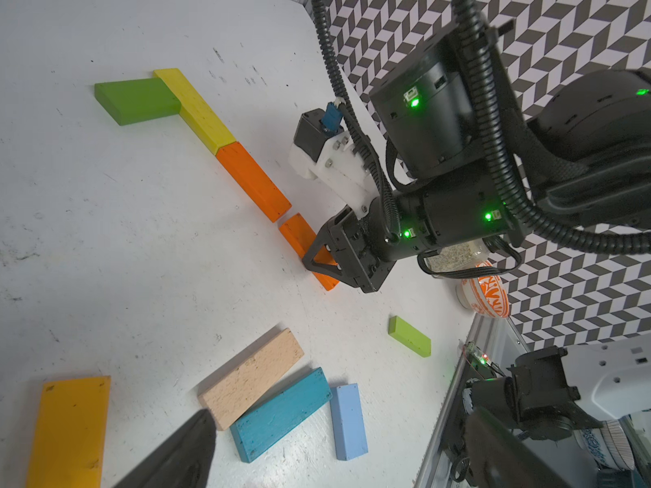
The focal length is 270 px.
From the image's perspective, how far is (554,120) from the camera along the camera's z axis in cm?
15.5

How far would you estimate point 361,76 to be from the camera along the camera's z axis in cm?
64.2

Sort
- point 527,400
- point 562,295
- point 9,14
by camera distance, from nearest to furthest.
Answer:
point 9,14, point 527,400, point 562,295

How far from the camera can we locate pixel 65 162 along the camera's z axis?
0.212 meters

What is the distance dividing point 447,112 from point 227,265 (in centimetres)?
21.1

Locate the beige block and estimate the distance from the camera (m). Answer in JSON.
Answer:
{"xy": [251, 377], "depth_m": 0.219}

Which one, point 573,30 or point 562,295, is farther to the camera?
point 562,295

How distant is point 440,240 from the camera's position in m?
0.206

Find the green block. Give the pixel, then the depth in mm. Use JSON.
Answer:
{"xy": [134, 98], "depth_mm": 254}

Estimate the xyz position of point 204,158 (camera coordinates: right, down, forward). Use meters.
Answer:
(-0.127, -0.083, 0.293)

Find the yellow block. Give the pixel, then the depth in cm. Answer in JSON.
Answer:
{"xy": [193, 110], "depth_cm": 29.0}

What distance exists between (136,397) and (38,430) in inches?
1.81

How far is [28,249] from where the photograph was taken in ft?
0.585

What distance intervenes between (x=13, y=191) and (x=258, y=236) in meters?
0.178

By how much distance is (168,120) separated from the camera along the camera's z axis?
0.284 meters

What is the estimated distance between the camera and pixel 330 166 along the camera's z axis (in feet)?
0.782

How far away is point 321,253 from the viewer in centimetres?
30.4

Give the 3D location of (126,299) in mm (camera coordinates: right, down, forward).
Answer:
(-146, 39, 199)

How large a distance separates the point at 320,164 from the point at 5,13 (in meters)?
0.276

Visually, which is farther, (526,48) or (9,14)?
(526,48)
